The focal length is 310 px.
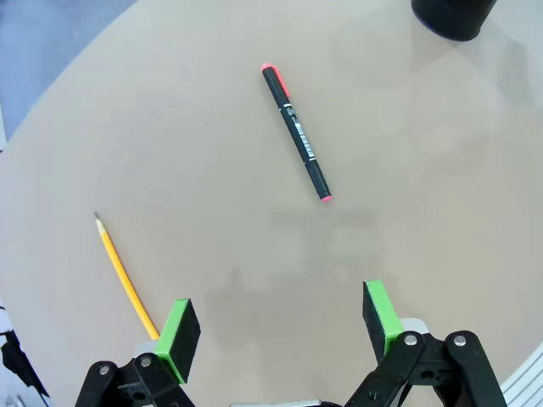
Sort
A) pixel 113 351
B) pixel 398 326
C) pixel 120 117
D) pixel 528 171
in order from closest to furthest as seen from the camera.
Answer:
pixel 398 326, pixel 528 171, pixel 113 351, pixel 120 117

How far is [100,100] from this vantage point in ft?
0.992

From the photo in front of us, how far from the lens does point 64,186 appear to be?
11.79 inches

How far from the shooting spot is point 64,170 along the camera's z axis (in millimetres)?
302

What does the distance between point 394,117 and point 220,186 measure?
0.541 ft

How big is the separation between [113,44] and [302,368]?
0.416 metres

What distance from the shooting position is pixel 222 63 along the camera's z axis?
279 mm

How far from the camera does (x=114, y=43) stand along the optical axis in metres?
0.310

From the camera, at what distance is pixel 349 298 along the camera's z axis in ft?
0.782

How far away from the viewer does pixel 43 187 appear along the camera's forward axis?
307 mm

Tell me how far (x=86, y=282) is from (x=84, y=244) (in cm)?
4.1

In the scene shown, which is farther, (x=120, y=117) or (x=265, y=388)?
(x=120, y=117)

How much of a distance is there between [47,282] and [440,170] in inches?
17.13

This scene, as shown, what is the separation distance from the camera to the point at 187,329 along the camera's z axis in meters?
0.129

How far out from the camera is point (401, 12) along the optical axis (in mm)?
254

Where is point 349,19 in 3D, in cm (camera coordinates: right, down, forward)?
(7.7, -19.1, 26.2)

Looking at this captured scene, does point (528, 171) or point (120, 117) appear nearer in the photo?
point (528, 171)

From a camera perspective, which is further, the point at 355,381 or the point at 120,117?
the point at 120,117

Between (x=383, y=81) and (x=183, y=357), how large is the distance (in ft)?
0.862

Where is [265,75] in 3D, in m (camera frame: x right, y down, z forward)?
(-0.007, -0.122, 0.261)

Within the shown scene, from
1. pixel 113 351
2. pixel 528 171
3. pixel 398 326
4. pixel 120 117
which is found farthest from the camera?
pixel 120 117

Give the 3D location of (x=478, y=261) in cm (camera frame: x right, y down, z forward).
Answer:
(17.6, 4.5, 22.2)

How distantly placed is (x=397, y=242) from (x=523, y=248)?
0.425 feet
